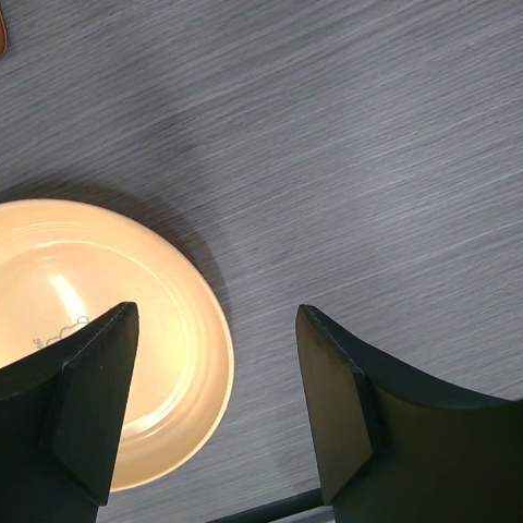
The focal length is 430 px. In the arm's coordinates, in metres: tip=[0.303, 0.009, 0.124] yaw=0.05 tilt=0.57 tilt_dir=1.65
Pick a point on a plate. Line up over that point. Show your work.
Plate: at (21, 272)
Where the gripper would land: (220, 237)
Gap right in the image ≈ -0.114 m
Gap up in the image ≈ -0.018 m
Image right, in the arm's axes = (cos(yaw), sin(yaw)) = (cos(0.05), sin(0.05)) = (0.999, 0.050)
Image up, in the arm's axes = (-sin(yaw), cos(yaw)) = (-0.050, 0.999)
Move = gap right × image right + gap up × image up = -0.114 × (0.999, 0.050) + (-0.018) × (-0.050, 0.999) = (-0.113, -0.024) m
Target = tip + move = (0.303, 0.009) + (-0.113, -0.024) = (0.190, -0.015) m
Distance to move = √((-0.113)² + (-0.024)²) = 0.116 m
Lined up before the move (within 0.02 m)? 0.116 ≥ 0.02, so no
